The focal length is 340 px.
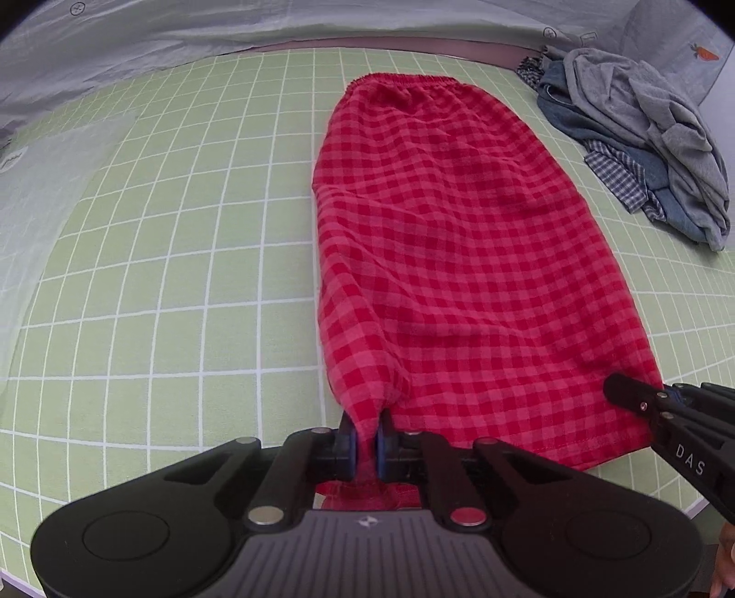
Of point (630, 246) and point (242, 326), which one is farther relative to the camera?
point (630, 246)

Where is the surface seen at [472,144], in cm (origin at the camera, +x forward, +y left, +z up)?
(27.8, -10.0, 17.8)

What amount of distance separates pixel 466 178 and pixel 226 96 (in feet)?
0.990

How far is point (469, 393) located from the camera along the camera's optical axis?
0.202 m

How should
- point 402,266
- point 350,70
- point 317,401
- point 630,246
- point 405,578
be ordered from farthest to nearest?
point 350,70, point 630,246, point 402,266, point 317,401, point 405,578

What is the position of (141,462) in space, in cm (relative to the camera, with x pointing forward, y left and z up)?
(16.8, 14.1, -8.1)

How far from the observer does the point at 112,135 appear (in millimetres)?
281

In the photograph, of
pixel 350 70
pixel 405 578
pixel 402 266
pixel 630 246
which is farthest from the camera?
pixel 350 70

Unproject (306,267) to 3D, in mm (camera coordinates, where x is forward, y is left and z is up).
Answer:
(229, 42, 44)

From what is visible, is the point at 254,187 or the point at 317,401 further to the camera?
the point at 254,187

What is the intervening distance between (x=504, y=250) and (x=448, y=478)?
22.1 cm

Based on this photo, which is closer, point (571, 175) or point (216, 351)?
point (216, 351)

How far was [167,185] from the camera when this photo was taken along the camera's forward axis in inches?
9.85

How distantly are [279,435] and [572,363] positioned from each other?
20.1 centimetres

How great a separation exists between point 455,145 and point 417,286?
151mm

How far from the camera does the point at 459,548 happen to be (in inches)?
1.95

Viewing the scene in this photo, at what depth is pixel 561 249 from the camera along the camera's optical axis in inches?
9.31

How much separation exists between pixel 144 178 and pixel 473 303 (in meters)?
0.318

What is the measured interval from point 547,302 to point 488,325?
0.059 m

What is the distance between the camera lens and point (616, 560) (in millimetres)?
37

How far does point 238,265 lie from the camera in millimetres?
225

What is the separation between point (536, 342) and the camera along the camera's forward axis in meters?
0.222

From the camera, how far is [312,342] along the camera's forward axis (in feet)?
0.688
